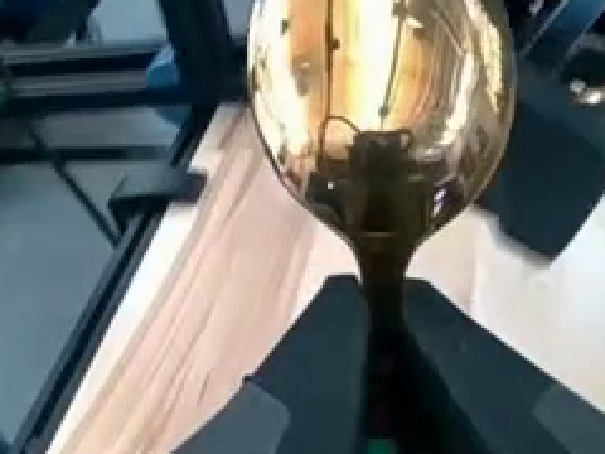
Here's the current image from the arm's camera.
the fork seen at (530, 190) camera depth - Can't see any fork
pixel of the gold spoon - (381, 54)
